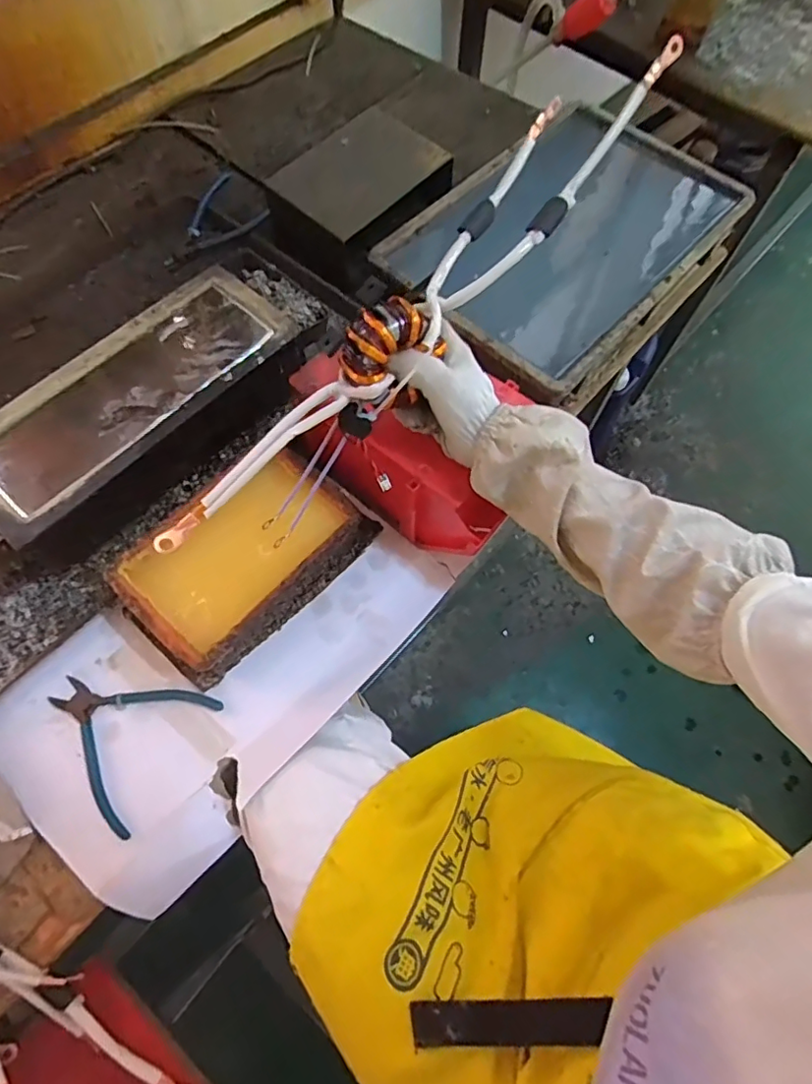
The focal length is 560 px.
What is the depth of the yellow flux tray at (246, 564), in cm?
52.9
